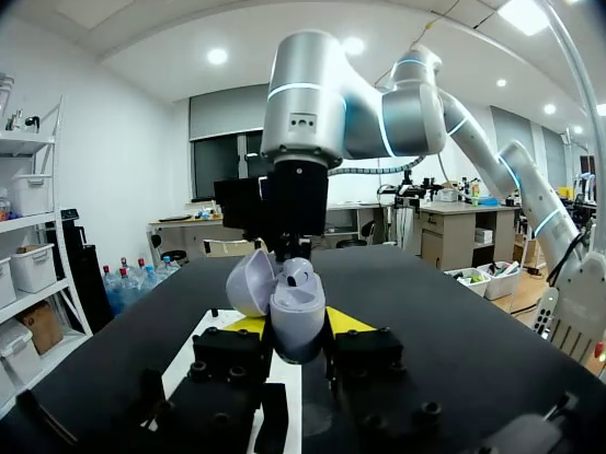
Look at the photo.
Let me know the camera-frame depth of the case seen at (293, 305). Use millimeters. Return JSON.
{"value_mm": 97}
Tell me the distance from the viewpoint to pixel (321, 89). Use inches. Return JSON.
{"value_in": 8.5}
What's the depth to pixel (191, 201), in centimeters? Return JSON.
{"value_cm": 296.0}
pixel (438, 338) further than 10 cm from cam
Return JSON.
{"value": true}
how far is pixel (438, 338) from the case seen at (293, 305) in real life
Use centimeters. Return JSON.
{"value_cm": 26.2}
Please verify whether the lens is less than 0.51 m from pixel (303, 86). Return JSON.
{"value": true}
